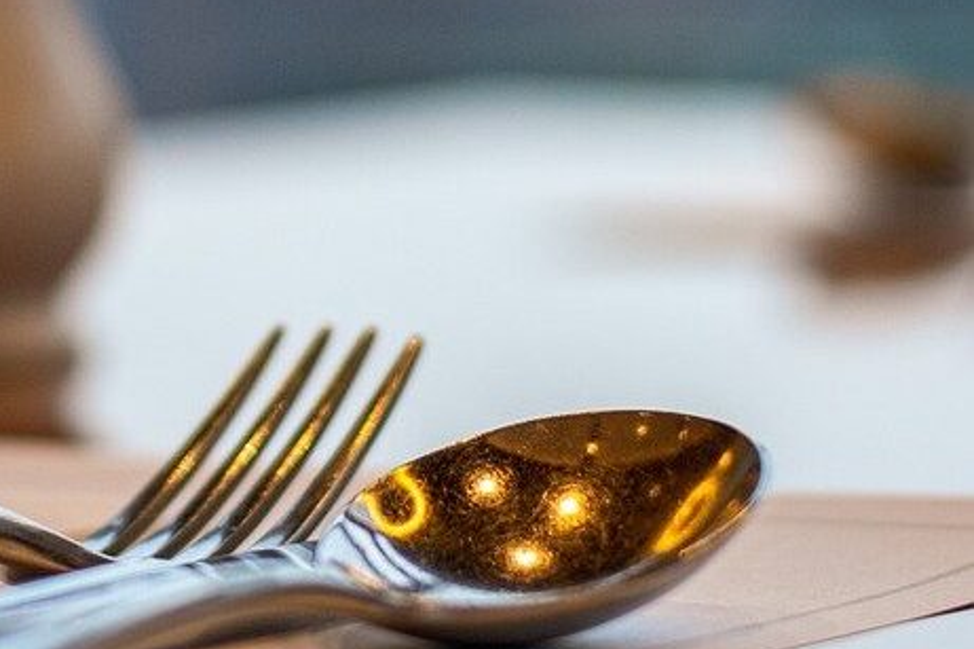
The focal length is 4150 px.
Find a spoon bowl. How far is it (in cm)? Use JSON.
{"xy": [546, 525], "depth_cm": 49.6}
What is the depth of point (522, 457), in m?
0.507
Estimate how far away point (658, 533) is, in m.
0.495
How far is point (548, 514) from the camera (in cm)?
49.7
